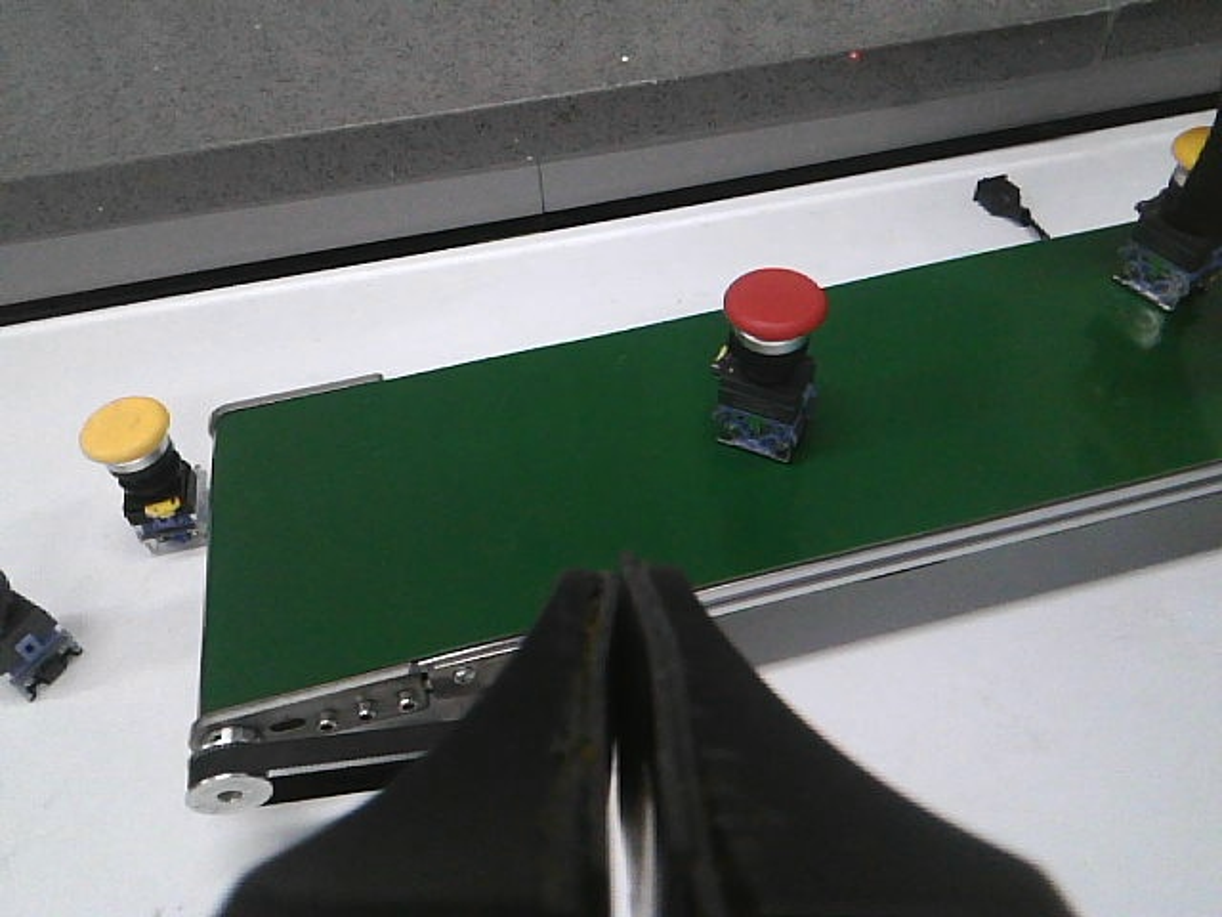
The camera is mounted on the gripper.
1. How far is the yellow button at (125, 430) from where the picture was taken?
A: 421 mm
B: 209 mm
C: 297 mm
A: 421 mm
2. Between the red button at (774, 304) and the small black connector at (999, 195), which is nearer the lens?
A: the small black connector
B: the red button
B: the red button
3. Grasp planning: width of the red button at (774, 304)?
A: 56 mm
B: 37 mm
B: 37 mm
4. Does the yellow button at (125, 430) measure wider than 80 mm across?
A: No
B: Yes
A: No
